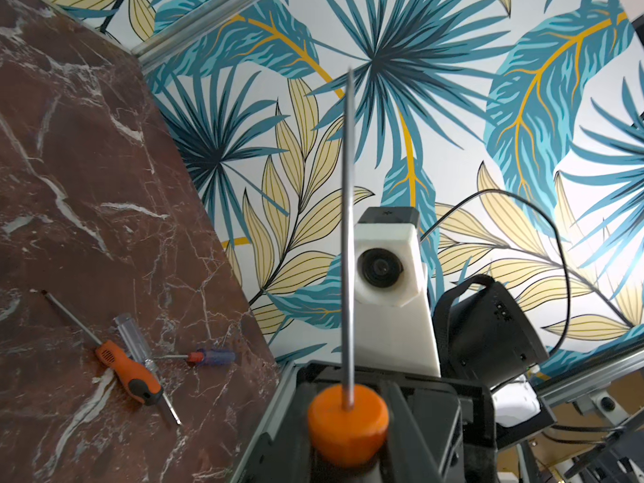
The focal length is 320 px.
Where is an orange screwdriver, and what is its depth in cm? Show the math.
Location: (140, 383)
Edges: (40, 291), (158, 400)
Span in pixels = sqrt((158 - 40)^2 + (400 - 291)^2) = 161 px
Actual span: about 15.7 cm
Distance = focal length * actual span / span in pixels = 320 * 15.7 / 161 = 31.2 cm
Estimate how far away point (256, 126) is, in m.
0.718
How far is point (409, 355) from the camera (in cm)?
16.3
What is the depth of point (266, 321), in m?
0.742
